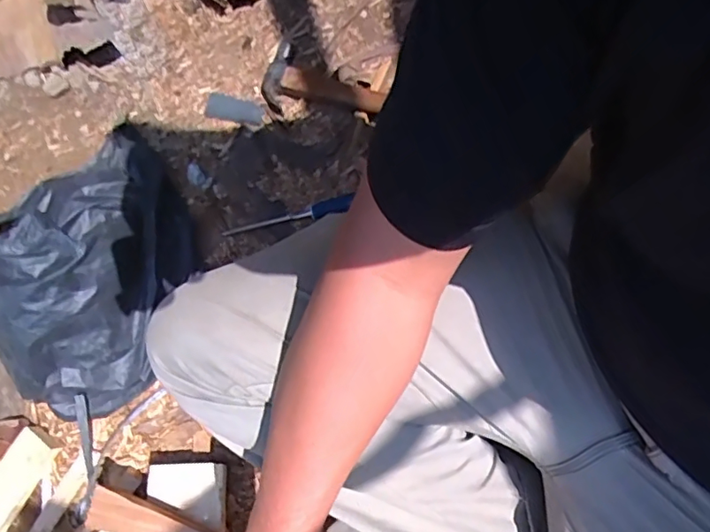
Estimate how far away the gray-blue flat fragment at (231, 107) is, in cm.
73.6
